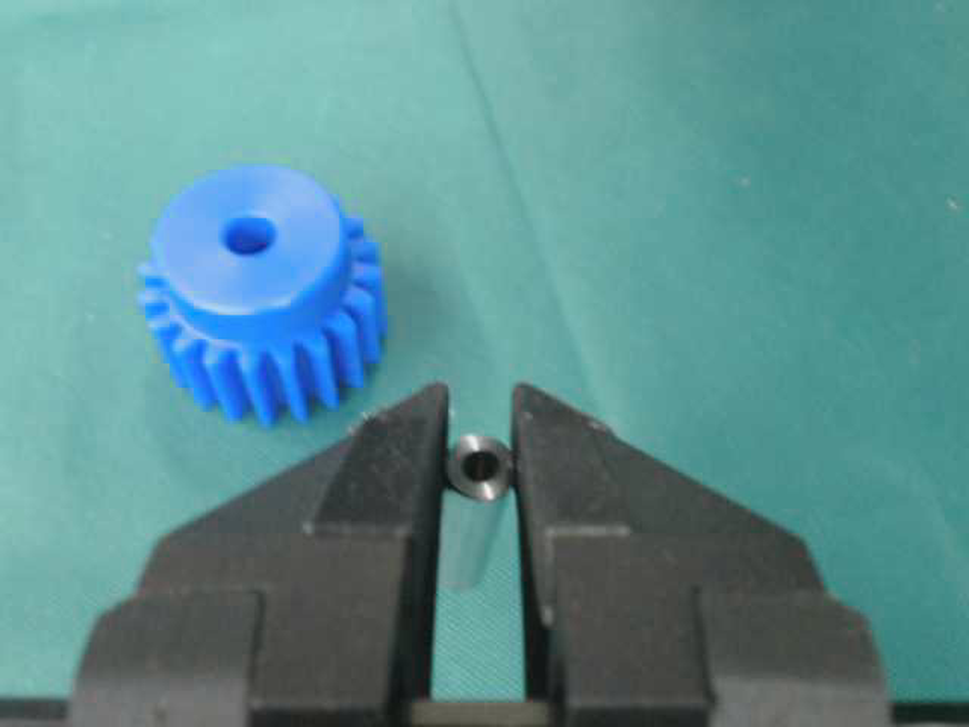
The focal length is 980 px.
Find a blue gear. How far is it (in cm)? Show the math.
Pixel: (261, 299)
Endpoints: (213, 172), (311, 401)
Apparent size = √((311 − 213)² + (401 − 172)²) = 249 px
Real size ≈ 6.7 cm
Depth = focal length × real size / apparent size = 980 × 6.7 / 249 = 26.4 cm
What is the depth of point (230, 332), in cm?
24.7
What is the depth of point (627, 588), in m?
0.09
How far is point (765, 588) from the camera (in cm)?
8.5
